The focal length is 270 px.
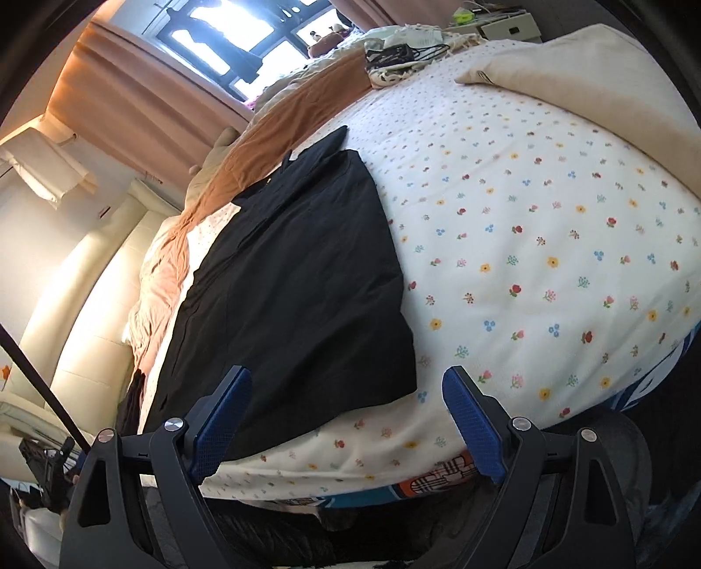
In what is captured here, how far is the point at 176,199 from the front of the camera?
1.64 meters

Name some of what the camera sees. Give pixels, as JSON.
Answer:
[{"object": "beige pillow", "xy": [605, 88]}]

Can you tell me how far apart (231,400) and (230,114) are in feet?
5.87

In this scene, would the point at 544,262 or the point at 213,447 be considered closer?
the point at 213,447

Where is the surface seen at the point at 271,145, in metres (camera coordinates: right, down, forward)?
(-0.272, -0.507, 0.866)

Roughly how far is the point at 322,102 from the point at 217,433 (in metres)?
1.00

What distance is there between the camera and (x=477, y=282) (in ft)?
0.60

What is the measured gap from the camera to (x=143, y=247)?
139.1cm

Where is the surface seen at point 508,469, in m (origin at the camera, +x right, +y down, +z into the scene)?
(0.046, 0.052, 0.055)

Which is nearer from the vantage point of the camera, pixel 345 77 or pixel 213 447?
pixel 213 447

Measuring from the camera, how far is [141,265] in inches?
51.69

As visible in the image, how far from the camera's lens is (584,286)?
0.12m

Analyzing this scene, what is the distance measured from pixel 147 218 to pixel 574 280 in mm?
2152

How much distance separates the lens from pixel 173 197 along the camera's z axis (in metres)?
1.63

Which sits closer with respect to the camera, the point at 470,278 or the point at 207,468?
the point at 207,468

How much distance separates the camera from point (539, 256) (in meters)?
0.16

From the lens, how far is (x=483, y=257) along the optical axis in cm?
19.0

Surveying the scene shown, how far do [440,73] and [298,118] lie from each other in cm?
53.0
